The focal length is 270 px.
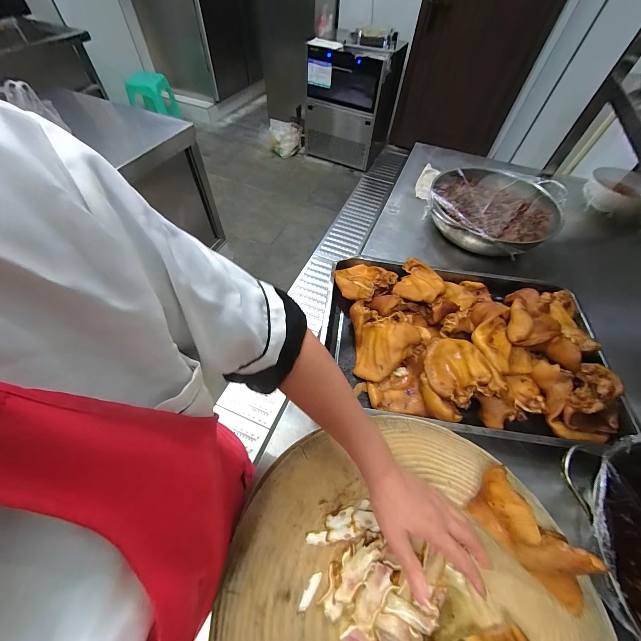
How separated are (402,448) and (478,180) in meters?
0.876

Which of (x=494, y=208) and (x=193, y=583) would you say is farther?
(x=494, y=208)

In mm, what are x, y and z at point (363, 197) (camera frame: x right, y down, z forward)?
(366, -1042, 2324)

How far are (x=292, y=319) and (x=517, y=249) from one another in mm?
722

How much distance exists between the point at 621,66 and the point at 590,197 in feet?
1.296

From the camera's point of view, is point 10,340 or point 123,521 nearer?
point 10,340

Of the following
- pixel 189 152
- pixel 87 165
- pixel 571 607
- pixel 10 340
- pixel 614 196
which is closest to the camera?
pixel 10 340

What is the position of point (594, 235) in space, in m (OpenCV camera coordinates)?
(1.021, -0.317, 1.023)

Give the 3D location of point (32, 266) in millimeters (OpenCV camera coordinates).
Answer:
(-128, -24, 122)

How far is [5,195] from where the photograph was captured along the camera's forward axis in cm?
12.0

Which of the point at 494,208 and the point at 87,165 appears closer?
the point at 87,165

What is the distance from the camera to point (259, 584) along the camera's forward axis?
33.4 centimetres

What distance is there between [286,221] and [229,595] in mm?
2208

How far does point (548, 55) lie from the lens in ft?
5.765

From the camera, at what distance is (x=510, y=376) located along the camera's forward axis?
538mm

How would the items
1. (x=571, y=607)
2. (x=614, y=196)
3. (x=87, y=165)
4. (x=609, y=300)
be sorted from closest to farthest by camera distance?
(x=87, y=165) → (x=571, y=607) → (x=614, y=196) → (x=609, y=300)

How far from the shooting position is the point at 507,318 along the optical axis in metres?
0.553

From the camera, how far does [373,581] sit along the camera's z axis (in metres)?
0.326

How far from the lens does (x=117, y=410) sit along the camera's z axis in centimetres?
15.7

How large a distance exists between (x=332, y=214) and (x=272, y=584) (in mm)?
2235

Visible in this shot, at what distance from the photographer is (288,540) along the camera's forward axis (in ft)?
1.181

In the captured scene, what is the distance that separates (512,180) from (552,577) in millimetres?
973

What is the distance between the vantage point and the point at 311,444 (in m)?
0.421
